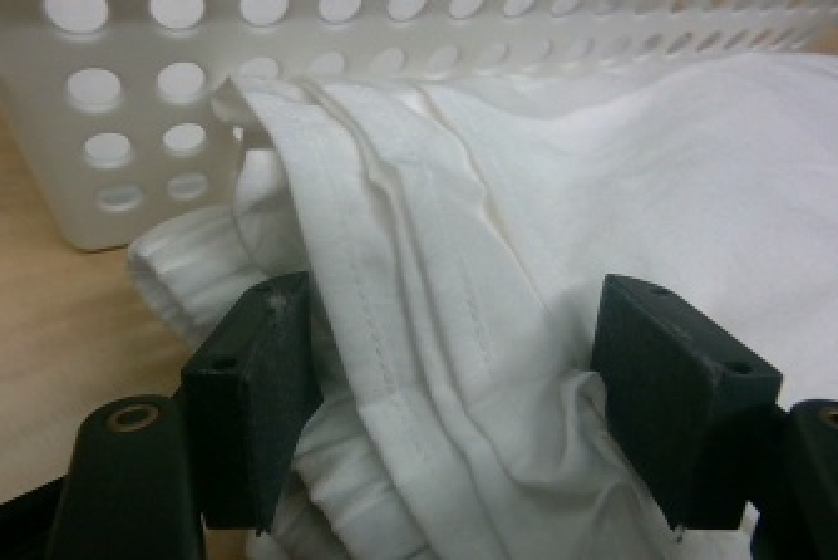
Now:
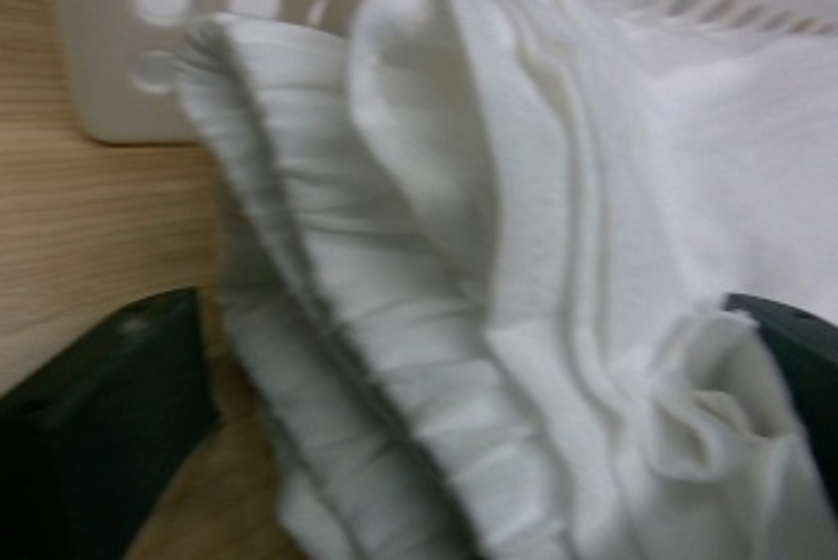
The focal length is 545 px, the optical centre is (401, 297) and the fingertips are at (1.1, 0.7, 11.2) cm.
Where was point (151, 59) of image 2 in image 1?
[111, 191]
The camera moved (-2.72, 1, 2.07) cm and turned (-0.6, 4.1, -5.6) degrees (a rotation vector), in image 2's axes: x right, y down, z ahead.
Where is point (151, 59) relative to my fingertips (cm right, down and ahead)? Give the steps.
Same point in image 1: (111, 191)
Lens distortion: small
Without the rotation = (111, 191) rotated by (0.6, -4.1, 5.6) degrees = (71, 150)
Parallax in y = 150 - 59 = 91 px
Pixels from centre = 150 - 297 = -147 px
Depth = (focal length * move down - pixels from centre * move ahead) / parallax = (545 * 1 - (-147) * 2.07) / 91 = (545 - (-304.29)) / 91 = 849.29 / 91 = 9.3 cm
Right of the camera = (x - centre x) * depth / focal length = (151 - 401) * 9.3 / 545 = -4.3 cm
Down from the camera = (y - centre y) * depth / focal length = (59 - 297) * 9.3 / 545 = -4.1 cm
From the fingertips = (right, down, depth) - fingertips = (-4.3, -4.1, 9.3) - (1.1, 0.7, 11.2) = (-5.4, -4.8, -1.9) cm
Between the fingers? no
